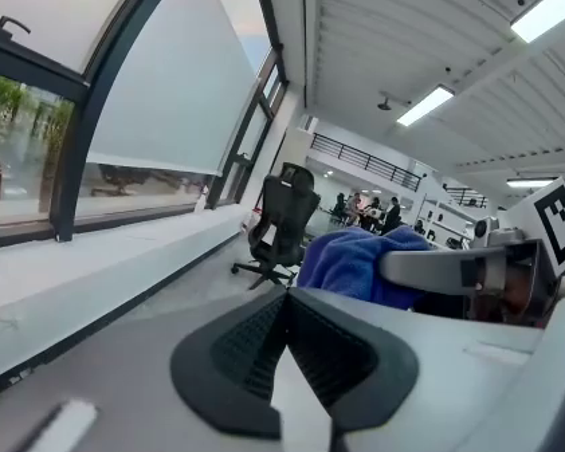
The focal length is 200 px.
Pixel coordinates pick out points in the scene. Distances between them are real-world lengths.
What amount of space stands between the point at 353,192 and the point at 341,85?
2.445 m

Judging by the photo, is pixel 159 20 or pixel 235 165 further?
pixel 235 165

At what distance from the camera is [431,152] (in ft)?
11.872

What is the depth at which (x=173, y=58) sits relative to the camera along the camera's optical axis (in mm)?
833

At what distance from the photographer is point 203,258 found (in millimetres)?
1905

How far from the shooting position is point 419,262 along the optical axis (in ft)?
0.435

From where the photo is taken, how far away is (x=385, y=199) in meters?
4.473

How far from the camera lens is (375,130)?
12.615 ft

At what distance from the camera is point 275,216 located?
64.82 inches

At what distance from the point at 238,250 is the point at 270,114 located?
2.027 metres

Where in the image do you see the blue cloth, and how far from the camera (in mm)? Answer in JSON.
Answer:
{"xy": [356, 262], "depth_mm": 150}

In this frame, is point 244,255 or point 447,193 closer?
point 244,255

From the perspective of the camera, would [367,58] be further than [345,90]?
No

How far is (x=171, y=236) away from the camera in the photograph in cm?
128.5

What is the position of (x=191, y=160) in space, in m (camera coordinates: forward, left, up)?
(1.616, 0.806, 0.557)

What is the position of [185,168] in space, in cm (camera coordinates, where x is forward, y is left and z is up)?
(160.0, 84.1, 47.9)

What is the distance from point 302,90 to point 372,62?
1.295 metres

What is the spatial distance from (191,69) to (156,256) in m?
1.227
